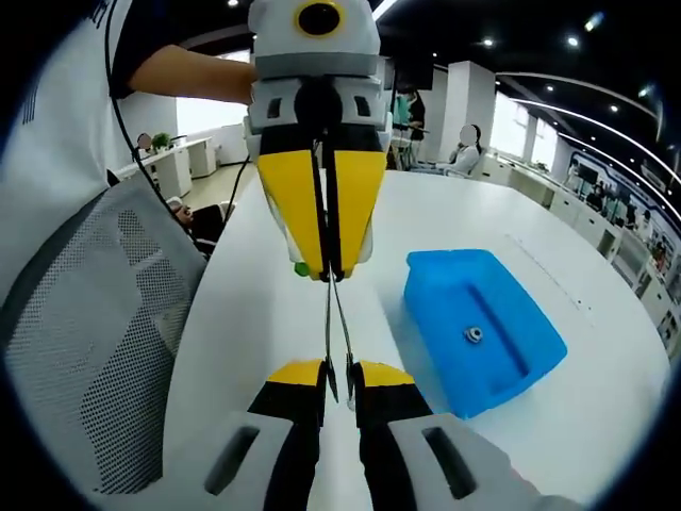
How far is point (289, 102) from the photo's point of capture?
9.4 cm

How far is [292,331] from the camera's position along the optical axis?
0.663 feet

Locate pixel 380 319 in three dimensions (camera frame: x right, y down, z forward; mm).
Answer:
(38, 61, 220)

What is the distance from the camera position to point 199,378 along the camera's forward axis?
14.6 cm

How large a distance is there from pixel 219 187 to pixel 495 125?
211.01 inches

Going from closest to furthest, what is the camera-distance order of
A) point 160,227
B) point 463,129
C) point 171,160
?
point 160,227, point 463,129, point 171,160

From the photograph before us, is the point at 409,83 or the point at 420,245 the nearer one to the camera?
the point at 420,245

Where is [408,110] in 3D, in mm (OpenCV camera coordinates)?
(545, -1257, 1522)

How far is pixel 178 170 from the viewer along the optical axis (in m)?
2.32

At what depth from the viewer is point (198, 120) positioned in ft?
9.86

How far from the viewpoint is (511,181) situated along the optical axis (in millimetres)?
2177

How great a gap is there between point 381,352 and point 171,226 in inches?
11.31

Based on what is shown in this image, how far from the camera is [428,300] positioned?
0.620 ft

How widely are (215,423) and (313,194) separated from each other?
0.18 meters

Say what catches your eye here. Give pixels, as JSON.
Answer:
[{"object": "thin metal tweezers", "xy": [328, 320]}]

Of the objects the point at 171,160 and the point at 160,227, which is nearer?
the point at 160,227

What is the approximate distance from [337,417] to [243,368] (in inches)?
3.51

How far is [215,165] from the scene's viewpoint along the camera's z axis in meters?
3.52
